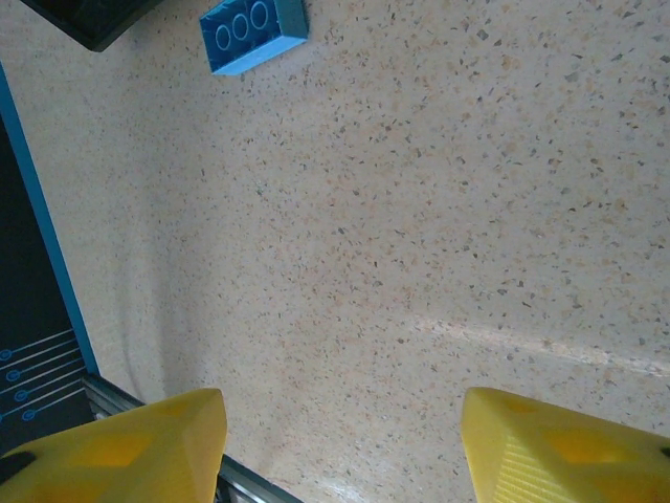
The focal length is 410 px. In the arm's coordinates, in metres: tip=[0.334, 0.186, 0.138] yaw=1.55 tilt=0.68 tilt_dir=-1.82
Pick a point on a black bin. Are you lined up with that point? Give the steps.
Black bin: pixel (84, 21)
Spot straight below the gripper: (512, 260)
Gap right in the image ≈ -0.287 m
Gap up in the image ≈ 0.130 m
Image right, in the arm's axes = (cos(yaw), sin(yaw)) = (cos(1.55), sin(1.55)) = (0.021, 1.000)
Image up, in the arm's axes = (-sin(yaw), cos(yaw)) = (-1.000, 0.021)
Move = gap right · image right + gap up · image up = -0.287 · (0.021, 1.000) + 0.130 · (-1.000, 0.021) = (-0.136, -0.284) m
Target = tip + move = (0.334, 0.186) + (-0.136, -0.284) = (0.198, -0.098) m
Distance to move = √((-0.136)² + (-0.284)²) = 0.315 m
Lined up (within 0.02 m)? 0.315 ≥ 0.02, so no
